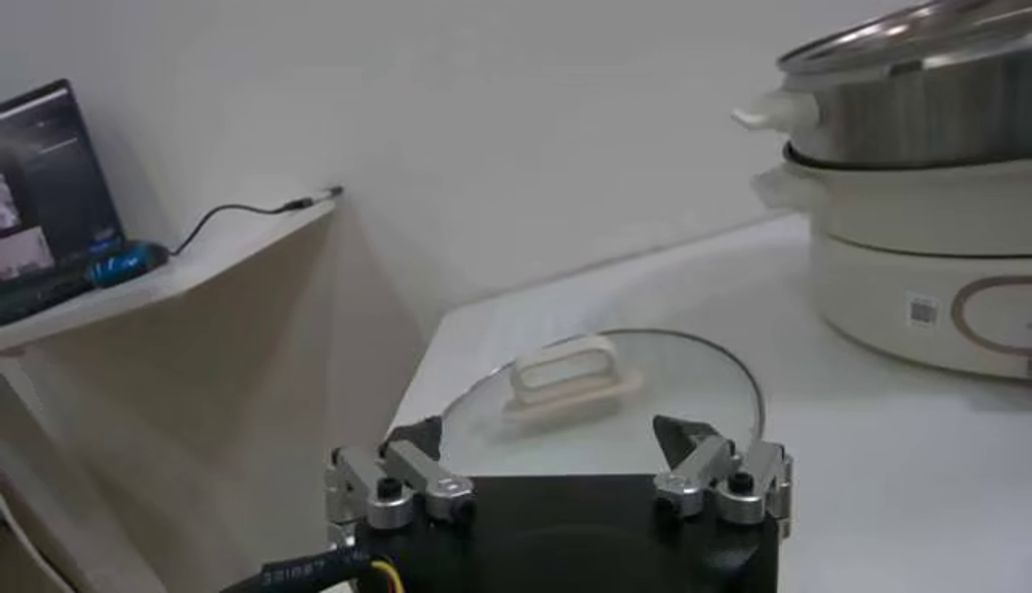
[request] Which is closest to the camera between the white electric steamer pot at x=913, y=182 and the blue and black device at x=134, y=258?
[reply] white electric steamer pot
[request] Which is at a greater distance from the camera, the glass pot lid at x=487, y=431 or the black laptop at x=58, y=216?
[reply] black laptop
